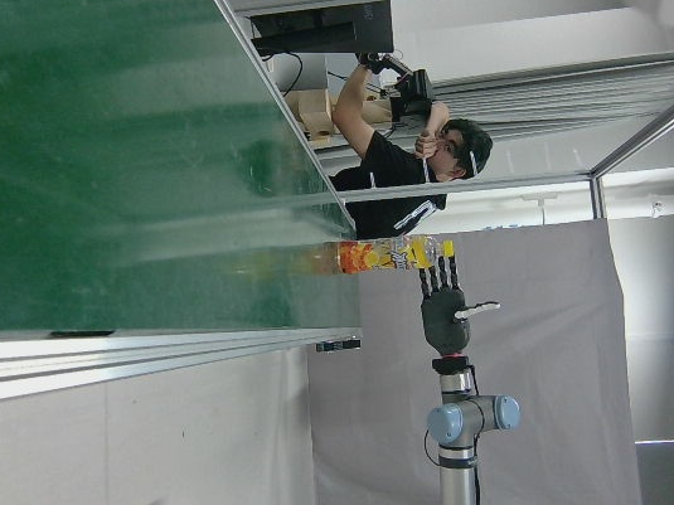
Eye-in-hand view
So how far away from us is point (354, 442) in this picture? (Unit: millimetres) Digits only. -> 1705
So how far away from us is point (20, 289) in this picture? (Unit: millimetres) Digits only. -> 193
So how far away from us is point (188, 340) in this picture? (Unit: millimetres) Digits only. -> 334
So how far away from us is point (431, 499) in this picture? (Unit: millimetres) Digits only. -> 1654
So how far away from us is point (586, 398) in this picture? (Unit: millimetres) Digits only. -> 1639
